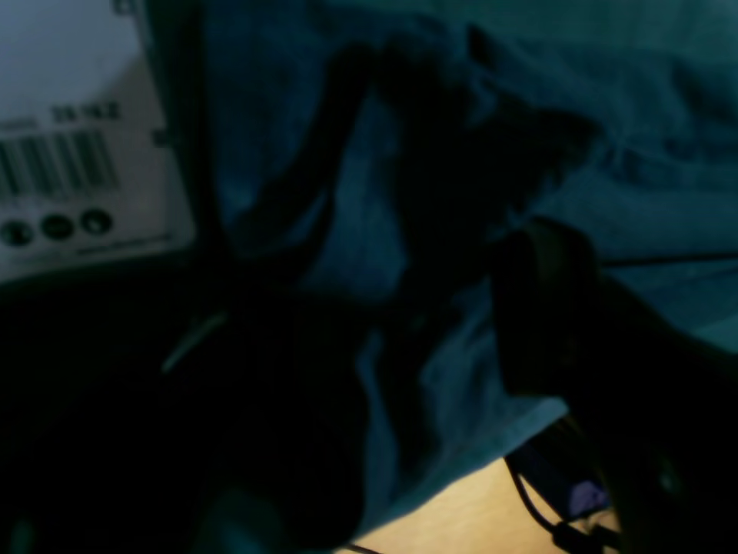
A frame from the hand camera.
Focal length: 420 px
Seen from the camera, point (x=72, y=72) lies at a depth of 7.5 centimeters.
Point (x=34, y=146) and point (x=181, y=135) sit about 2.3 centimeters from each other.
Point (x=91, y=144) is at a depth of 7.8 centimeters.
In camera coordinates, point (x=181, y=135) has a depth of 8.1 centimeters.
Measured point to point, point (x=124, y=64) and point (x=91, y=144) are 1.5 centimeters apart.
